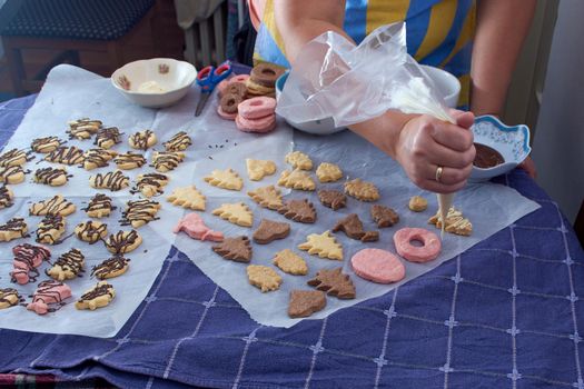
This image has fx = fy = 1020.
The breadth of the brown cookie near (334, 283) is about 0.03 metres.
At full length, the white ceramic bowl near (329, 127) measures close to 0.26 metres.
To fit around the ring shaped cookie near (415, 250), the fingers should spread 0.06 metres.
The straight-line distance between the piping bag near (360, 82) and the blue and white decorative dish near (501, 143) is 0.36 metres.
